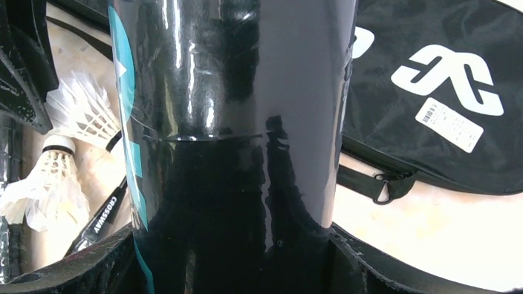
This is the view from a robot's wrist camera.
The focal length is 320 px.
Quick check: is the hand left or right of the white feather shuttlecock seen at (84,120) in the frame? Right.
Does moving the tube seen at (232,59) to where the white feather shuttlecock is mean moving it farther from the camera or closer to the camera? Farther.
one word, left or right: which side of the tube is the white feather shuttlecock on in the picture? Left.
